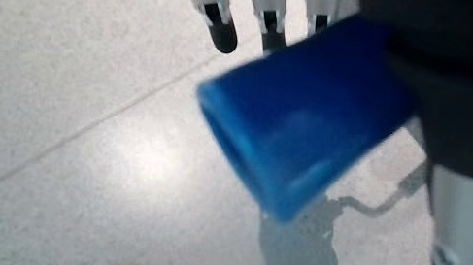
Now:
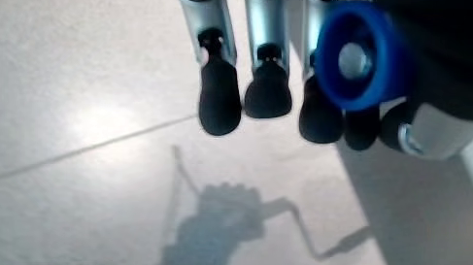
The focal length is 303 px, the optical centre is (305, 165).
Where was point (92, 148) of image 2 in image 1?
[75, 132]
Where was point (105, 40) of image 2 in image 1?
[62, 11]
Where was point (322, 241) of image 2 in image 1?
[375, 185]
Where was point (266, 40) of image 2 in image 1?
moved
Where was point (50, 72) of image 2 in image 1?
[11, 60]
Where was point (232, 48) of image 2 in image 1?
moved
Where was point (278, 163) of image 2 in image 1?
hidden
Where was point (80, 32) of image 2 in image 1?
[33, 9]
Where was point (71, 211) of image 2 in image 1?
[68, 208]
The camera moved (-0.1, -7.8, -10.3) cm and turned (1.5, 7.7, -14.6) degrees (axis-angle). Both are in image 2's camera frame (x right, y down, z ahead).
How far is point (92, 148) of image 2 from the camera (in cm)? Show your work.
Same point in image 1: (75, 132)
Lens distortion: small
Corrected for the turn = (75, 132) rotated by (-1.5, -7.7, 14.6) degrees = (23, 68)
Parallax in y = 68 − 148 = -80 px
Pixels from centre = 68 − 165 = -97 px
Depth = (focal length × move down − pixels from centre × move ahead) / parallax = (303 × (-7.8) − (-97) × (-10.3)) / (-80) = (-2363.4 − 999.1) / (-80) = -3362.5 / (-80) = 42.0 cm
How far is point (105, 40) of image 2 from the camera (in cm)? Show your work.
Same point in image 1: (62, 11)
Lens distortion: small
Corrected for the turn = (62, 11) rotated by (-1.5, -7.7, 14.6) degrees = (46, -64)
Parallax in y = -64 − 40 = -104 px
Pixels from centre = -64 − 165 = -229 px
Depth = (focal length × move down − pixels from centre × move ahead) / parallax = (303 × (-7.8) − (-229) × (-10.3)) / (-104) = (-2363.4 − 2358.7) / (-104) = -4722.1 / (-104) = 45.4 cm
